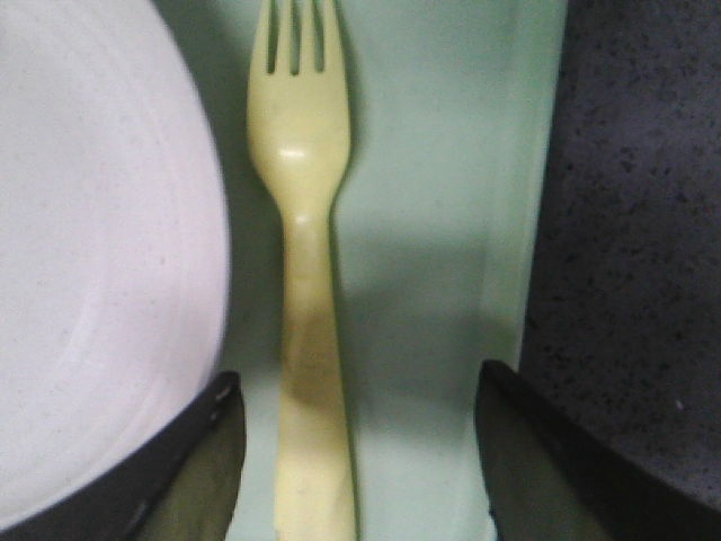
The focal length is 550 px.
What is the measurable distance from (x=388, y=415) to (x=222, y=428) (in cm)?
6.7

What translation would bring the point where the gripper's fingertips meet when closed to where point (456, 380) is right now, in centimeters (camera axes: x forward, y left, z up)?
(3.1, -2.4, -0.1)

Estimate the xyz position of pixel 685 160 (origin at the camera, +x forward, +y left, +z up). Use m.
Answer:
(0.142, -0.083, 0.025)

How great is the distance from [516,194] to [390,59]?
0.155ft

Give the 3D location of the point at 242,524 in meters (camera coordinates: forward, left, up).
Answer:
(0.157, 0.032, -0.075)

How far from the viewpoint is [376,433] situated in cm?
15.1

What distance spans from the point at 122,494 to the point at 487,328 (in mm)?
97

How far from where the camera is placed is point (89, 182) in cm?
14.7

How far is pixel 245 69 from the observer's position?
0.145 metres

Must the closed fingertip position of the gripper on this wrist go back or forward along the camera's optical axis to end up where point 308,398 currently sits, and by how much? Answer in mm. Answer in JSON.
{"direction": "forward", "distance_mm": 29}

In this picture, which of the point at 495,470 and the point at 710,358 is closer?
the point at 495,470

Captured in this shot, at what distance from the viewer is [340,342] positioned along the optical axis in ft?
0.491

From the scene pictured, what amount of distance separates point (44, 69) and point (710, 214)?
0.175m

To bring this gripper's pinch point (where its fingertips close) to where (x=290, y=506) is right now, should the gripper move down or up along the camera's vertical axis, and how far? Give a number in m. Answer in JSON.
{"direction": "down", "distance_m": 0.034}

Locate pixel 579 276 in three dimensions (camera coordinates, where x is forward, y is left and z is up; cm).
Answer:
(14.6, -5.8, -0.5)

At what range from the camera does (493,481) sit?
0.341ft

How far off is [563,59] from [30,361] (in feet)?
0.531

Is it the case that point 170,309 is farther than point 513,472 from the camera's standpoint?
Yes

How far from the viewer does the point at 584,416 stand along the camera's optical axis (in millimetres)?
149

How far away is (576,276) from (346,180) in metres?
0.065

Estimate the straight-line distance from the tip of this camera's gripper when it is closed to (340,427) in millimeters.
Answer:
34

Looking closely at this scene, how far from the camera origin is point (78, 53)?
14.4cm

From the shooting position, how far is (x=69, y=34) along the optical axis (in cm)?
14.3

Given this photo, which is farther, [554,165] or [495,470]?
[554,165]

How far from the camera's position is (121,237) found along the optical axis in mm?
148
